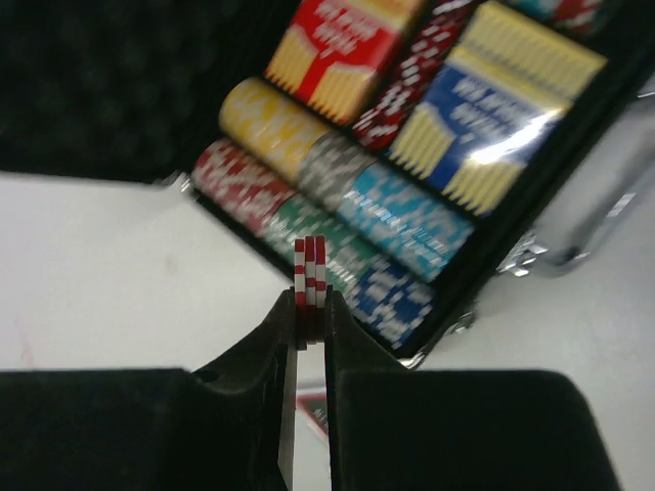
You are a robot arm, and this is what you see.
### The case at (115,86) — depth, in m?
around 0.219 metres

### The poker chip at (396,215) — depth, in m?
around 0.220 metres

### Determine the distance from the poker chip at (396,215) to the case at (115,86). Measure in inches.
around 6.7 inches

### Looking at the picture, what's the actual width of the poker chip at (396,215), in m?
around 0.039 metres

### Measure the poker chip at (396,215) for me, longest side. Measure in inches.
around 2.6 inches

